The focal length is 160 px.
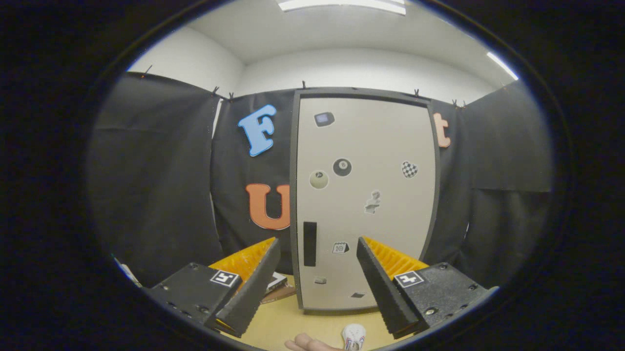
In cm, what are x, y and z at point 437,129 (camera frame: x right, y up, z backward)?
(78.5, 39.5, -77.7)

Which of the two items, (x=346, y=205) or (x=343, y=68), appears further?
(x=343, y=68)

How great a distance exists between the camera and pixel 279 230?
0.895 metres

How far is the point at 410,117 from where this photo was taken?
1.109 ft

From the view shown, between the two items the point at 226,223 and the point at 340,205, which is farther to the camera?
the point at 226,223

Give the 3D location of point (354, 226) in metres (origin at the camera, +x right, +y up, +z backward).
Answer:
(0.088, -0.123, -0.364)

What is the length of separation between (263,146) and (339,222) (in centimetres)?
77.4

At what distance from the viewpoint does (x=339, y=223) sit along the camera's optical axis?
1.204 ft

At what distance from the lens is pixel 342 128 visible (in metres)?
0.358

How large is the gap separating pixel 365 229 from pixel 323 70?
1426 millimetres

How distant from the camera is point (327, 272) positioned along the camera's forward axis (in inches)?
14.94

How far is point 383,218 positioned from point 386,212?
1.8cm

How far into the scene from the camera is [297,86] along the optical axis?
1.089m

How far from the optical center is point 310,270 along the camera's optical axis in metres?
0.383

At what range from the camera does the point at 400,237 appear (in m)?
0.353

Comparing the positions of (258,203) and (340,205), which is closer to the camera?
(340,205)

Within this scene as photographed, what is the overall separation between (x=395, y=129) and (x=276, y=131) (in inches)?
30.09
